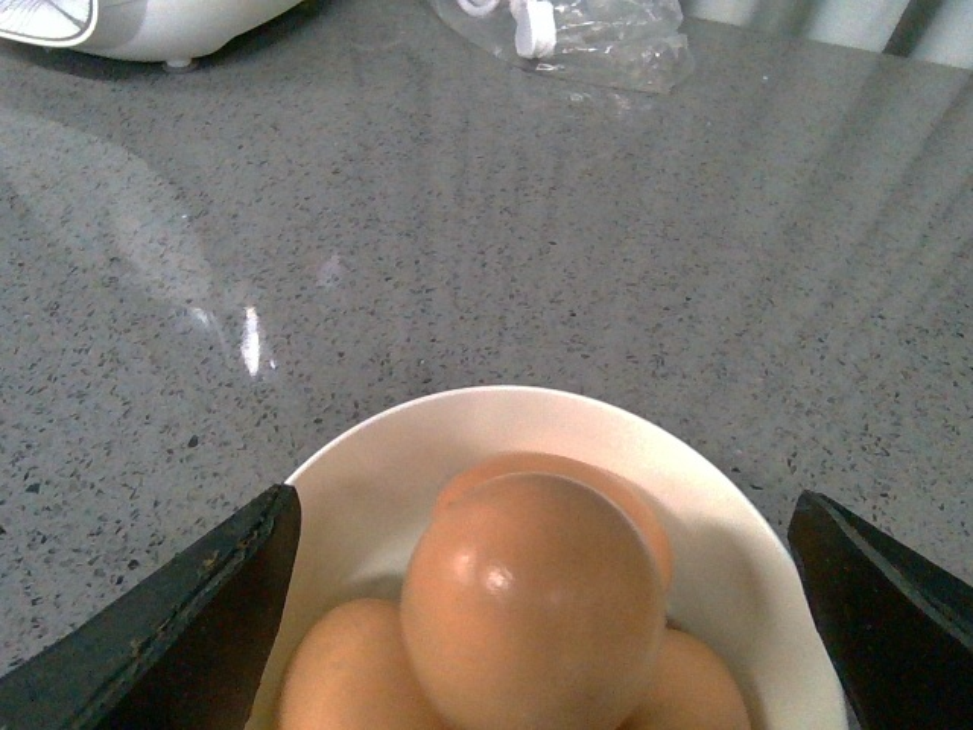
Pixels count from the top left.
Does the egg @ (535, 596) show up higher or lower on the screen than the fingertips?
lower
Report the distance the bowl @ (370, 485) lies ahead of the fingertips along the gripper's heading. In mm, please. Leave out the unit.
31
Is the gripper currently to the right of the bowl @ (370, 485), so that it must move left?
yes
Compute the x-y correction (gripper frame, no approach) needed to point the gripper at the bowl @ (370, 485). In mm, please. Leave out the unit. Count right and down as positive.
[-35, 22]
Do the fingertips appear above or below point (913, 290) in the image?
below
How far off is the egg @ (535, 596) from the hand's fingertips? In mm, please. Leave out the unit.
18
